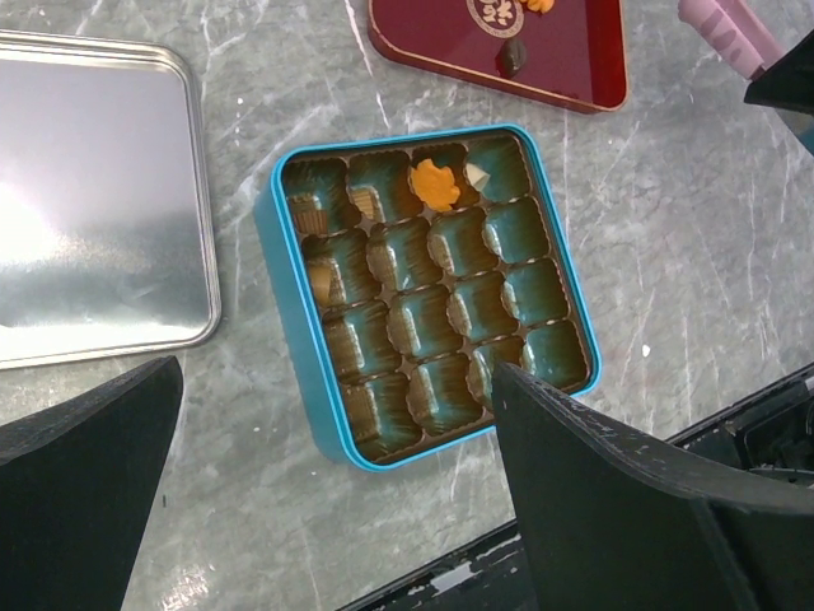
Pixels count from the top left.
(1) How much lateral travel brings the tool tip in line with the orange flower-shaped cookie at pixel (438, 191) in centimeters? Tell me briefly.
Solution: Best guess: 5.8 cm right.
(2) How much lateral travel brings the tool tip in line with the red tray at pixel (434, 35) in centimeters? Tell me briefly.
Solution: Best guess: 6.3 cm right.
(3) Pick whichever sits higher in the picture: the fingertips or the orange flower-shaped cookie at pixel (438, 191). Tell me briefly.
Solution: The orange flower-shaped cookie at pixel (438, 191) is higher in the picture.
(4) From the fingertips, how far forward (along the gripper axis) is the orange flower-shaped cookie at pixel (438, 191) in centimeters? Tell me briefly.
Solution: About 20.8 cm along the axis.
